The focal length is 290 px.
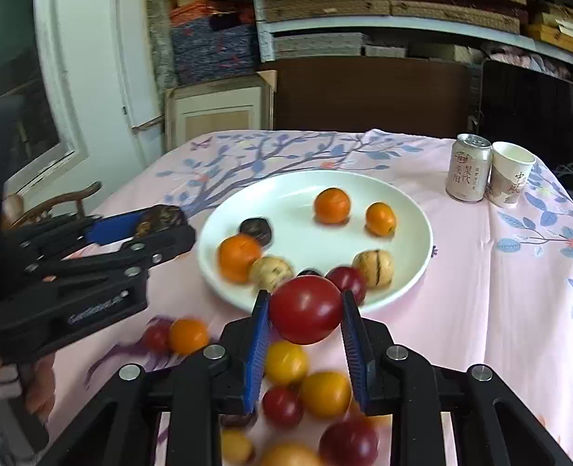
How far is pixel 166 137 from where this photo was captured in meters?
1.463

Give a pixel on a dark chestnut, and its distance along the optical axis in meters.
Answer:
(257, 229), 0.322 meters

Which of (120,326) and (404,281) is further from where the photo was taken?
(120,326)

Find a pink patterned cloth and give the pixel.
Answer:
(514, 305)

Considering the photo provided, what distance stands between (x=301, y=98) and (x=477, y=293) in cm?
111.1

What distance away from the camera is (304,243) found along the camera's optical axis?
0.334 m

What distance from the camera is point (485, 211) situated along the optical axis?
33.7cm

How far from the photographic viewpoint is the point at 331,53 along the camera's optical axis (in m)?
1.035

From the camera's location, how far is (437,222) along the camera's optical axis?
0.339 meters

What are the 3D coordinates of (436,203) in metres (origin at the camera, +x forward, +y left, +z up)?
(0.373, -0.217, 0.043)

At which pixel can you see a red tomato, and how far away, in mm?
(348, 280), 229 mm

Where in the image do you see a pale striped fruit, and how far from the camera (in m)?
[373, 266], 0.241 m

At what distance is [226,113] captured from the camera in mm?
1254

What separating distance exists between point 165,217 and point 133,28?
152.4 cm

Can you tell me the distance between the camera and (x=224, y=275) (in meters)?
0.277

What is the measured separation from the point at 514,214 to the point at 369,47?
3.249 ft

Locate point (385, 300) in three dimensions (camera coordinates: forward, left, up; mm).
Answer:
(215, -79, -54)

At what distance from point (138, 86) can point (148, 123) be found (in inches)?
8.65

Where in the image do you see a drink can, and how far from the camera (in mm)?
[467, 173], 338 mm

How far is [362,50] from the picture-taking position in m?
0.995

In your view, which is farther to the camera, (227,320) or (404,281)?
(227,320)

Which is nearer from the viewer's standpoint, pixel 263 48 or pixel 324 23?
pixel 324 23

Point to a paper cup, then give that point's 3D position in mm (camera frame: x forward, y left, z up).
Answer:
(510,180), at (306, -314, 72)
